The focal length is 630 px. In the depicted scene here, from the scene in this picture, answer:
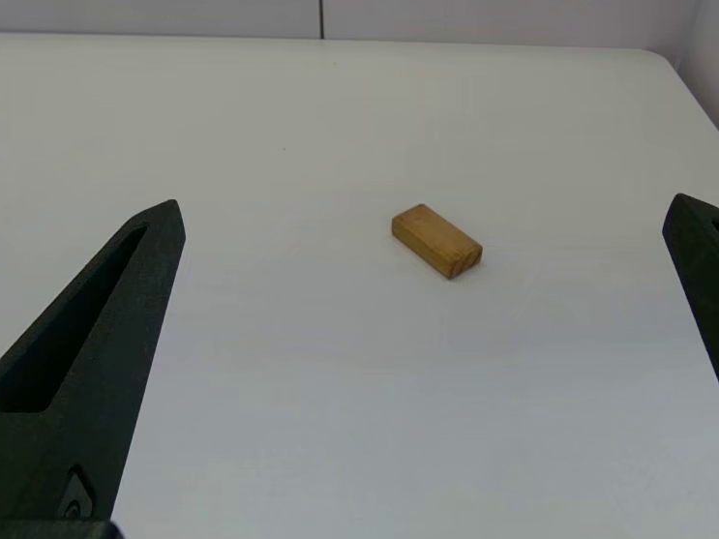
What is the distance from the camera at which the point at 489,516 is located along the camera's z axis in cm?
31.3

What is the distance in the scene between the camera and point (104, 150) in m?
0.549

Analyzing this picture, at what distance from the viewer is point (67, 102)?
61.2 cm

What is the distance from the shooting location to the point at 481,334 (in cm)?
39.8

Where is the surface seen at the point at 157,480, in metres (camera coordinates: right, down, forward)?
(-0.104, 0.109, 0.327)

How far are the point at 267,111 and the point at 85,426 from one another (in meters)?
0.547

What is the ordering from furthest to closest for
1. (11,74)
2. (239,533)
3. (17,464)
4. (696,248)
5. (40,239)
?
(11,74) > (40,239) > (239,533) > (696,248) > (17,464)

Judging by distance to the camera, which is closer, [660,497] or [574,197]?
[660,497]

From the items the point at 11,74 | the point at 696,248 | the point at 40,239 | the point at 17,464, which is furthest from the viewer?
the point at 11,74

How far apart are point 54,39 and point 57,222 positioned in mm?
360

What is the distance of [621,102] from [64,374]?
0.637 meters

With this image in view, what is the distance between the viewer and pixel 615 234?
0.469 metres

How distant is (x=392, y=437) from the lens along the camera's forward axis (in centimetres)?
34.5

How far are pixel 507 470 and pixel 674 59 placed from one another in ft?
1.893

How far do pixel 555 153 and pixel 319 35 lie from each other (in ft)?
1.029

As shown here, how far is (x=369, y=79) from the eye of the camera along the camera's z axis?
64.5cm

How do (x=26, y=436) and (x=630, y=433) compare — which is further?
(x=630, y=433)

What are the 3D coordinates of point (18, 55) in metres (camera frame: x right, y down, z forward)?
(-0.381, -0.240, 0.689)

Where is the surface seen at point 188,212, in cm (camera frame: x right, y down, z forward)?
(-13.3, -4.5, 48.6)

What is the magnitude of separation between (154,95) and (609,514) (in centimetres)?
53.8

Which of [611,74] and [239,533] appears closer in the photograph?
[239,533]

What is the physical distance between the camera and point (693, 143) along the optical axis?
561 millimetres

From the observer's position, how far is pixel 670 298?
42.1 centimetres
